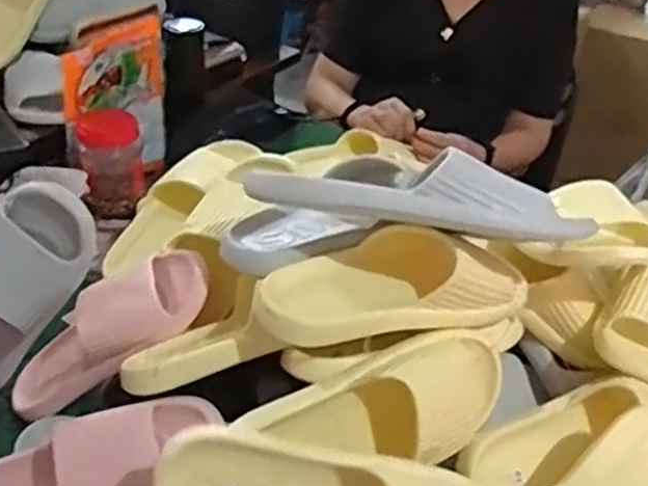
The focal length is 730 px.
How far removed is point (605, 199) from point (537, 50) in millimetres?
666

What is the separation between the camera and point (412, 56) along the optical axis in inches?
53.27

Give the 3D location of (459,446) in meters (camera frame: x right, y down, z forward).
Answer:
(0.110, 0.168, 0.591)

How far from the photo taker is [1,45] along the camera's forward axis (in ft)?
3.58

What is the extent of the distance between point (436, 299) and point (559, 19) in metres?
0.87

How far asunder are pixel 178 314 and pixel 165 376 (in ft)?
0.27

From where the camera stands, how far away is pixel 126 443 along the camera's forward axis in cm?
56.8

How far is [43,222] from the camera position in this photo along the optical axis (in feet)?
2.23

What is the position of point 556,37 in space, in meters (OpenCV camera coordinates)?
(0.390, -0.341, 1.297)

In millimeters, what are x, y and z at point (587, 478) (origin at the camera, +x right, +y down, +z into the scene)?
(202, 182, 556)

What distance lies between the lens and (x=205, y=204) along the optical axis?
0.75 metres

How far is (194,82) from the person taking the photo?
1.21 meters

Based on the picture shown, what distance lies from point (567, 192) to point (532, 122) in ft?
2.11

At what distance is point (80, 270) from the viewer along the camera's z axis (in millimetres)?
676

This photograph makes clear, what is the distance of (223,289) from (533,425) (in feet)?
1.01

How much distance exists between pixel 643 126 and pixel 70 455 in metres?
1.96

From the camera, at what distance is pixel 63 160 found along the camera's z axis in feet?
3.42

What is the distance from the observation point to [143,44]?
1.06m
